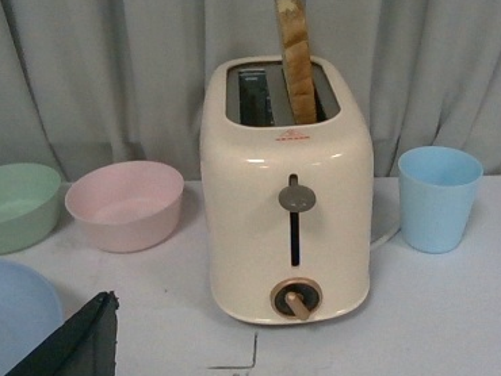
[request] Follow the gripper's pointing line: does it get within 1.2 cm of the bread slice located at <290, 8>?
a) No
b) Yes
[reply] a)
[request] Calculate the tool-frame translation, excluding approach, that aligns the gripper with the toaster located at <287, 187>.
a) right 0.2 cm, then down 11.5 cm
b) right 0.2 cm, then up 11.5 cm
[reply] a)
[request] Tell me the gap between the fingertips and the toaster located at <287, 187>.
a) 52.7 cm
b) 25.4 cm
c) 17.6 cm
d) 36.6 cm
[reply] b)
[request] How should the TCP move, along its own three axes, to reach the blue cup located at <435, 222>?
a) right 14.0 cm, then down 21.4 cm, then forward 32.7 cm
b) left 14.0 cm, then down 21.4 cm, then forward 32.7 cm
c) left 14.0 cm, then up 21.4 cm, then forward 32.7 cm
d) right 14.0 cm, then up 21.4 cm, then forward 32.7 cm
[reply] a)
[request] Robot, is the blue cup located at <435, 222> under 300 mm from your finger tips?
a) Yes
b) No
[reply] b)
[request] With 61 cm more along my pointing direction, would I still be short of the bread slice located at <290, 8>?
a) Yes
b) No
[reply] b)
